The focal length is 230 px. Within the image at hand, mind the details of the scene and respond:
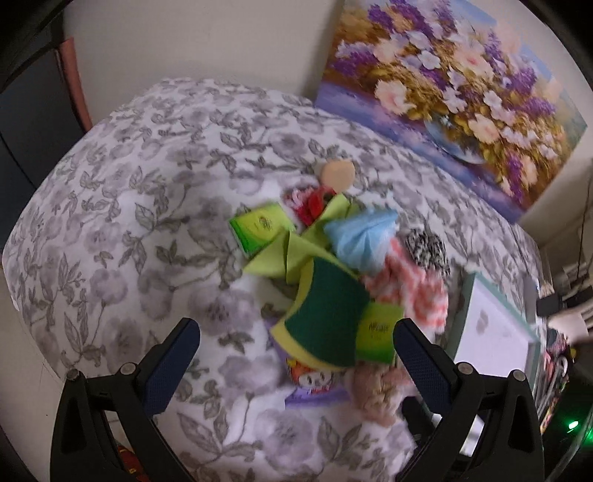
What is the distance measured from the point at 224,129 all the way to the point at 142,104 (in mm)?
301

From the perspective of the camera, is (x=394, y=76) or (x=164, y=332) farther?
(x=394, y=76)

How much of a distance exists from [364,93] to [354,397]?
50.6 centimetres

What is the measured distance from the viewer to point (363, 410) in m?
0.181

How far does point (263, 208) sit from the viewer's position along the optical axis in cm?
26.1

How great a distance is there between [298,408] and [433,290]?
19.0 cm

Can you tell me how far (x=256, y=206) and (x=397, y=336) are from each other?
0.771ft

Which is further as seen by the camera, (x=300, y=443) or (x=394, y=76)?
(x=394, y=76)

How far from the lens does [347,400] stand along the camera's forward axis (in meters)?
0.183

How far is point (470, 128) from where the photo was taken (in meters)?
0.302

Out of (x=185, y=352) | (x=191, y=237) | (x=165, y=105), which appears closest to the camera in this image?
(x=185, y=352)

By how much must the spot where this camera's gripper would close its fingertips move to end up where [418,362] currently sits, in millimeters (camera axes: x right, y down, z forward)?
(52, 10, -53)

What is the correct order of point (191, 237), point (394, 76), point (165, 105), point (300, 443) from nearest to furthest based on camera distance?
point (300, 443), point (191, 237), point (394, 76), point (165, 105)

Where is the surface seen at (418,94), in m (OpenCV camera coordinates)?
(0.238, -0.308, 0.309)

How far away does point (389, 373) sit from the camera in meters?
0.197

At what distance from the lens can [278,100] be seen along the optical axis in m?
0.416

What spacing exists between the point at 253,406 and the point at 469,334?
305 millimetres

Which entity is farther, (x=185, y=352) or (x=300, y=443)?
(x=300, y=443)

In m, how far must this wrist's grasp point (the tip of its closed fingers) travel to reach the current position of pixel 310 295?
0.060

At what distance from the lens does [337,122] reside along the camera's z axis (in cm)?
40.4

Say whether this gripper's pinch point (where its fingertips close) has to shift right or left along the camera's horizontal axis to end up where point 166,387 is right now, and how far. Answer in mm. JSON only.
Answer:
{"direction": "left", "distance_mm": 50}

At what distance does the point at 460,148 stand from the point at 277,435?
572 mm

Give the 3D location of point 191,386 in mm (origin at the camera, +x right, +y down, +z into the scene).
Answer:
(-105, 134, 185)

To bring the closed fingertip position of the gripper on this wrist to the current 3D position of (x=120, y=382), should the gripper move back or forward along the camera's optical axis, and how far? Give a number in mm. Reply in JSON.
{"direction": "back", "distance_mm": 79}

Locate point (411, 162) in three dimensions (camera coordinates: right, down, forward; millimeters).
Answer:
(232, -182, 385)

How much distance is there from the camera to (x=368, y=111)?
1.259 feet

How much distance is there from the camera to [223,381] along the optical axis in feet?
0.636
